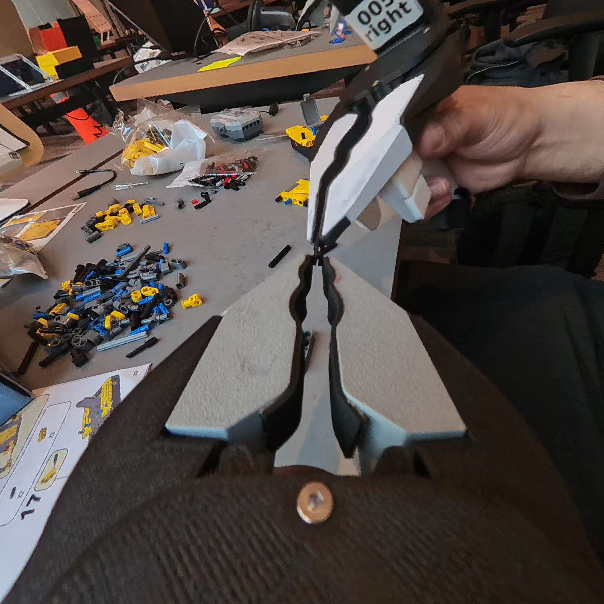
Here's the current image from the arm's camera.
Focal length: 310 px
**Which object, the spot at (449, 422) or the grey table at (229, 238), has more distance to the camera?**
grey table at (229, 238)

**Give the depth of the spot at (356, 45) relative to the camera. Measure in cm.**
53.7

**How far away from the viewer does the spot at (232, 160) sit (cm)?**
46.0

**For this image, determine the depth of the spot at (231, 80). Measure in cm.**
65.8

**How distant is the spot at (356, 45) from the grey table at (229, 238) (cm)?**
48.5

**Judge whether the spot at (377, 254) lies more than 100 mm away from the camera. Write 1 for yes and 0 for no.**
1

